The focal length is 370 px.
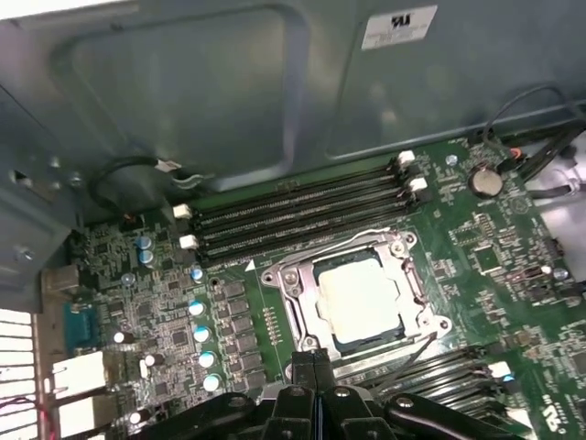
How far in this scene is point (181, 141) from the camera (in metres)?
0.18

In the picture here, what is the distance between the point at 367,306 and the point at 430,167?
11.1 centimetres

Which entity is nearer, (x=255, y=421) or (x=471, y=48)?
(x=255, y=421)

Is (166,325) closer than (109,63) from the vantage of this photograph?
No

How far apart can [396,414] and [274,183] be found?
0.547ft

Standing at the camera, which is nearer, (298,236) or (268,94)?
(268,94)

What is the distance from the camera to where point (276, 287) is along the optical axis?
22.1 centimetres

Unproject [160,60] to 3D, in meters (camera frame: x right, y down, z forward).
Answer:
(-0.049, -0.061, 0.134)

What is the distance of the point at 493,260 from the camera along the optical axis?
233 millimetres

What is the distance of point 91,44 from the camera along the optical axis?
12.0 centimetres

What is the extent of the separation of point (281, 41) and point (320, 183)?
112mm

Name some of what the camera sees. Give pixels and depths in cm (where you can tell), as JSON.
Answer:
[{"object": "cpu cover", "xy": [298, 296], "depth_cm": 21.6}, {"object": "thin wire lever", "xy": [413, 356]}]

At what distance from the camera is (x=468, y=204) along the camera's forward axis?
246 mm

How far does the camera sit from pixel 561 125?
28.8 cm

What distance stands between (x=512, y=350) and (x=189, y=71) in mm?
231

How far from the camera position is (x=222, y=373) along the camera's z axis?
7.98 inches

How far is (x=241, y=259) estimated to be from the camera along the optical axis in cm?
22.5

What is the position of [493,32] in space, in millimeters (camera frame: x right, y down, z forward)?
(96, -90, 170)
